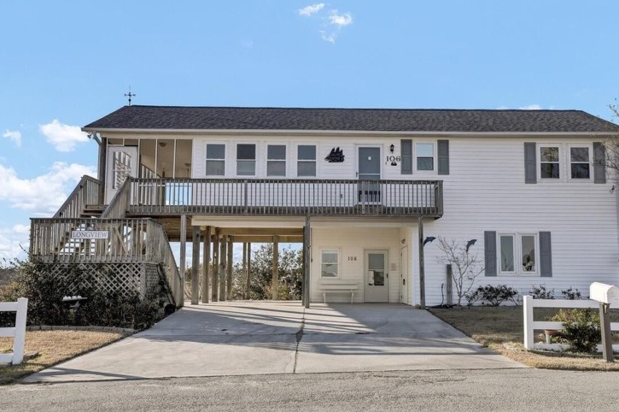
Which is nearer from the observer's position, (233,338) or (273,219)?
(233,338)

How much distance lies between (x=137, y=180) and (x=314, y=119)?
6.19 m

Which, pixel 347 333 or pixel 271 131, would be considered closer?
pixel 347 333

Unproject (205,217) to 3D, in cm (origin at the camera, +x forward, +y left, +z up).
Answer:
(1844, 322, -36)

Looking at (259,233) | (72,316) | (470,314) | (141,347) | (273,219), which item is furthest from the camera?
(259,233)

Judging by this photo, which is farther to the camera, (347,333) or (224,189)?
(224,189)

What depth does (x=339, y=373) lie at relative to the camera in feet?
27.5

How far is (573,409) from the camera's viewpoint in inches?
237

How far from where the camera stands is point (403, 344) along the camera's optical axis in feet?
36.5

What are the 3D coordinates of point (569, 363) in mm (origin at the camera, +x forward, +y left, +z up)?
(8913, -3991, -2414)

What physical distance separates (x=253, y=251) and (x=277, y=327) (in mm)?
14328

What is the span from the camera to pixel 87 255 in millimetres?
13998

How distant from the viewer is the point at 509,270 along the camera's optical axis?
60.0 feet

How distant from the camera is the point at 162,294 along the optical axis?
15.4 metres

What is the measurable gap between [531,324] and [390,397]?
14.9 feet

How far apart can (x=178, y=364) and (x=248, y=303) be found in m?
10.6

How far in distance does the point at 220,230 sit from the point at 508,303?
10.1 m

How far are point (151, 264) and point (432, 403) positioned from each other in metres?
9.66

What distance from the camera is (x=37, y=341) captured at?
36.7 feet

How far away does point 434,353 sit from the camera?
10.1 meters

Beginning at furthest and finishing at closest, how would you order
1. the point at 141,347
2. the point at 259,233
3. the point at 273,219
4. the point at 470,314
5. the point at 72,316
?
the point at 259,233 → the point at 273,219 → the point at 470,314 → the point at 72,316 → the point at 141,347

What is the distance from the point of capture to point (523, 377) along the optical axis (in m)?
7.88

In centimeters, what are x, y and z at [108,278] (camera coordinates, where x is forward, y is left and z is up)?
(1382, 466, -167)
